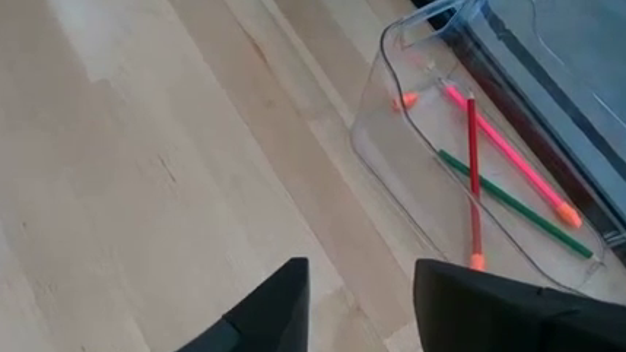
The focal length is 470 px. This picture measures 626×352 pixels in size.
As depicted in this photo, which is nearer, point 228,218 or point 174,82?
point 228,218

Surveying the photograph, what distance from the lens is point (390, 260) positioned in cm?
37.1

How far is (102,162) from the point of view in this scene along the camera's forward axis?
0.353 meters

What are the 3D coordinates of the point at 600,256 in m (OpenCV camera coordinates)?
(0.259, 0.072, 0.422)

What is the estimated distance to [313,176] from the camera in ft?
1.284

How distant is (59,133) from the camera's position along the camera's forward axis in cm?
35.6

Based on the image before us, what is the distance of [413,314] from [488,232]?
106 mm

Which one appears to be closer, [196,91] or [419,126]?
[196,91]

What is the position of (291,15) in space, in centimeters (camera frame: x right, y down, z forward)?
(-2.1, -15.4, 47.2)

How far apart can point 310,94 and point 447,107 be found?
0.135m

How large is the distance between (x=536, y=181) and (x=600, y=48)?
79.73 inches

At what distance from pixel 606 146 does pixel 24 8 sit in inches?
21.55

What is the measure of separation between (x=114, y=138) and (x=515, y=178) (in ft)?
1.137

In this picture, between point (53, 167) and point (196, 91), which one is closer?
point (53, 167)

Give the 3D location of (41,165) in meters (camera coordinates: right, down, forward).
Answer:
(-0.193, -0.007, 0.341)

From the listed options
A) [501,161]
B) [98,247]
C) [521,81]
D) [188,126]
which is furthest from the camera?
[521,81]

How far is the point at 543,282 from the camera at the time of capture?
1.293 feet

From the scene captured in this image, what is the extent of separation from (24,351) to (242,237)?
0.154m

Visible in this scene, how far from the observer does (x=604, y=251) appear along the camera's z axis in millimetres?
425

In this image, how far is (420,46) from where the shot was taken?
0.496 m

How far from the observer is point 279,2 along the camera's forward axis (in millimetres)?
476

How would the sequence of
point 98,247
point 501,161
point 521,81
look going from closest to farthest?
point 98,247 < point 501,161 < point 521,81

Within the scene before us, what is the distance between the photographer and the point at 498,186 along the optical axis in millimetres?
430
